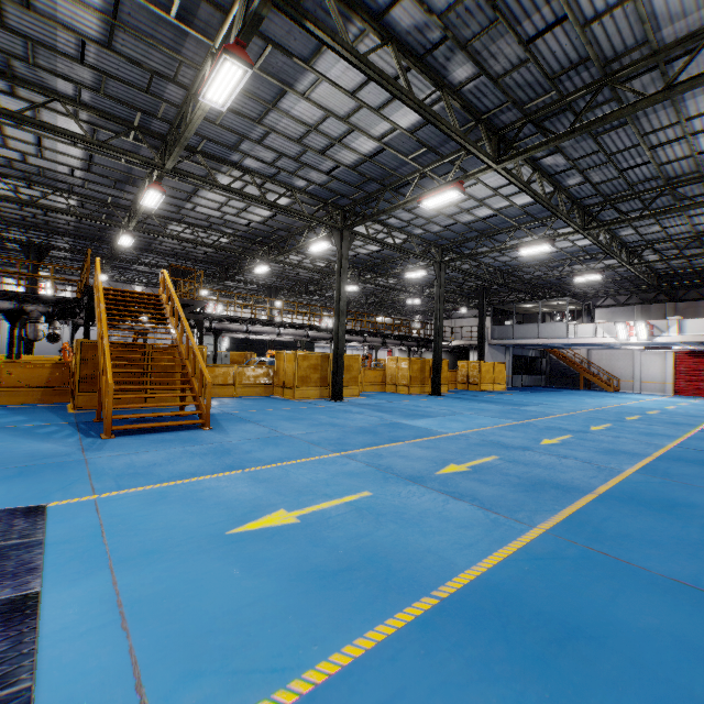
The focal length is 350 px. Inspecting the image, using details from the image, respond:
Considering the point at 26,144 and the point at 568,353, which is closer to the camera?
the point at 26,144

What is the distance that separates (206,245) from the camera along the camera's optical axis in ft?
65.6

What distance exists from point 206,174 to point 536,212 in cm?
1474

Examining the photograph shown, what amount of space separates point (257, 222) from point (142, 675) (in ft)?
63.9

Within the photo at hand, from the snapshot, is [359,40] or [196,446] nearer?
[196,446]

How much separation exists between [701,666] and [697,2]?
10984mm

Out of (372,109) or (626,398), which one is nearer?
(372,109)

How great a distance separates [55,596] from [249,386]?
14.5 m

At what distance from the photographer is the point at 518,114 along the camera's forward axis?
10164 mm

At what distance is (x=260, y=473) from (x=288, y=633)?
349 cm

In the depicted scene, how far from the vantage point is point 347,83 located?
30.3ft

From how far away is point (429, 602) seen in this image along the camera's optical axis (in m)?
2.81

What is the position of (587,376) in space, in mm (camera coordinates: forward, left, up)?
(32875, -22037, -2312)

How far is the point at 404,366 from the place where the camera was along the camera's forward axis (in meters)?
21.8

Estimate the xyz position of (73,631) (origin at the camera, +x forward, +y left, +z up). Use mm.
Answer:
(2377, 1883, -1890)

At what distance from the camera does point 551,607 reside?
2.81m

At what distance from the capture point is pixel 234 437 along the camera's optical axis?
8.27 m

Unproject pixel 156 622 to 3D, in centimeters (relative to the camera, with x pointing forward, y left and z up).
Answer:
(249, 138, -191)

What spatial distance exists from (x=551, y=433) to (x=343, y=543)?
349 inches

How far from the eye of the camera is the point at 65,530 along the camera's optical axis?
370cm

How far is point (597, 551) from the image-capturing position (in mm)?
3703

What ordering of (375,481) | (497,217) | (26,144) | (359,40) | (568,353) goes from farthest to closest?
1. (568,353)
2. (497,217)
3. (26,144)
4. (359,40)
5. (375,481)

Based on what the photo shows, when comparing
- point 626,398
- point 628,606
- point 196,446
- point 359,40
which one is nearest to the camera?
point 628,606
